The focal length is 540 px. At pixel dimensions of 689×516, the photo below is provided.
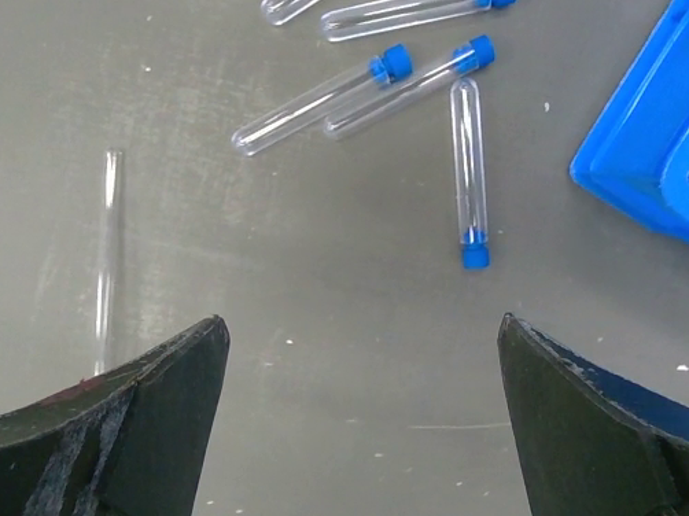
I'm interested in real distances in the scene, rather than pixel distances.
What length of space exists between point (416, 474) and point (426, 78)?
0.203 m

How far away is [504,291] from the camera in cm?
26.8

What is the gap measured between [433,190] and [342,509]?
0.580 feet

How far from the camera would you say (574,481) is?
9.3 centimetres

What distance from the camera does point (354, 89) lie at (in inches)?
9.71

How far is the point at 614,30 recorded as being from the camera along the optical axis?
24.5cm

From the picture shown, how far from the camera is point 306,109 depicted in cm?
24.8

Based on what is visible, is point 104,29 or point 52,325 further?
point 52,325

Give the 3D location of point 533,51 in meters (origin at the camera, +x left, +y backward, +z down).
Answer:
(-0.088, -0.246, -0.096)

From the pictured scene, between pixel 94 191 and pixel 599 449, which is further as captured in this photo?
pixel 94 191

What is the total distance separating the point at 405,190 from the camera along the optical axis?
0.257 meters

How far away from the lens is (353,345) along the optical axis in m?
0.271

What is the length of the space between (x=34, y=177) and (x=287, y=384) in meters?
0.153

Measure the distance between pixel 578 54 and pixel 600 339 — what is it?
0.472 ft

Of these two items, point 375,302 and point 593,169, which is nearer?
point 593,169

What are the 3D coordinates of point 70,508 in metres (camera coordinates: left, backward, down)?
(0.037, -0.075, 0.034)

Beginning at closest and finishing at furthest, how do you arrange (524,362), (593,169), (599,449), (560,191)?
(599,449) → (524,362) → (593,169) → (560,191)

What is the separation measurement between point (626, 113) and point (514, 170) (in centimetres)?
5.5

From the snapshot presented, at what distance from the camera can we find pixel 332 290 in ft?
0.870

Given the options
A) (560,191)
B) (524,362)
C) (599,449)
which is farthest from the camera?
(560,191)

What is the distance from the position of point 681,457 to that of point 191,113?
0.234 m

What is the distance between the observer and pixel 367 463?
0.284 m

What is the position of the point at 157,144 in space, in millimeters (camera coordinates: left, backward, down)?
(85, -250, -52)
